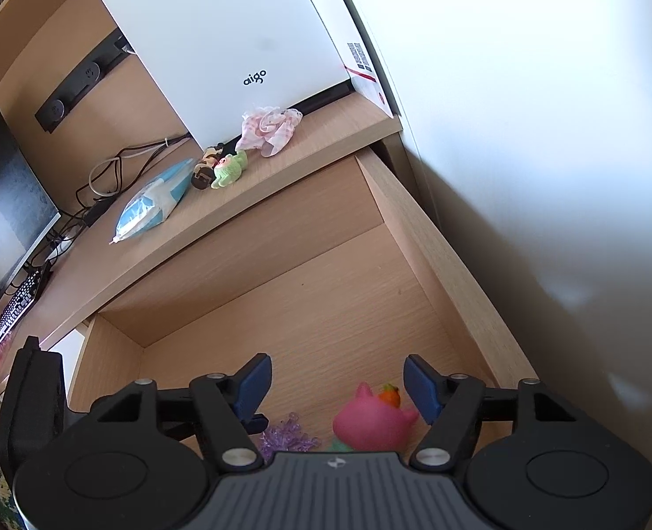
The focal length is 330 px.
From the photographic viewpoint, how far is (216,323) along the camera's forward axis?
1.215 feet

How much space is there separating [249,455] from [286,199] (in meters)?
0.287

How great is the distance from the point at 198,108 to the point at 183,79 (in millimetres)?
43

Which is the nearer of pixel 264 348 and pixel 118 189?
pixel 264 348

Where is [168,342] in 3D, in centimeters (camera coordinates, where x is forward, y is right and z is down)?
(39.1, -20.9, 9.9)

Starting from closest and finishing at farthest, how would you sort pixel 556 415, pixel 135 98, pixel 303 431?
pixel 556 415
pixel 303 431
pixel 135 98

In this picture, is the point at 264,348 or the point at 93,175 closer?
the point at 264,348

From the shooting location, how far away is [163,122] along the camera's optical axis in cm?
65.5

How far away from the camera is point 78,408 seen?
282mm

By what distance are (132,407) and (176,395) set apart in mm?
14

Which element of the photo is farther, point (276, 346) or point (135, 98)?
point (135, 98)

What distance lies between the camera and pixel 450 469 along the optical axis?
50 millimetres

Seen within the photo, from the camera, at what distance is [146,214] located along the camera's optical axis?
0.341 m

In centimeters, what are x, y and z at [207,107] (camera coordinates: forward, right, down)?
(34.3, -14.2, -19.0)

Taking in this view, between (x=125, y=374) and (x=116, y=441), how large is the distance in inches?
15.69

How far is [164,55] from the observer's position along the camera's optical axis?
0.288 meters

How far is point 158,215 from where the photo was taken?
1.158 ft

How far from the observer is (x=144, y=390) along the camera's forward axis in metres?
0.077

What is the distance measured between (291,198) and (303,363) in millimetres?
160

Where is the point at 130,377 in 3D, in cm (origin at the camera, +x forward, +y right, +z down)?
(36.7, -26.7, 14.4)

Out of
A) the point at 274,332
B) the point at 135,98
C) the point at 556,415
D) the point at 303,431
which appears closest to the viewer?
the point at 556,415

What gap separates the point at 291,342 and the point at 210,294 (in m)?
0.134

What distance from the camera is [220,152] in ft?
1.185
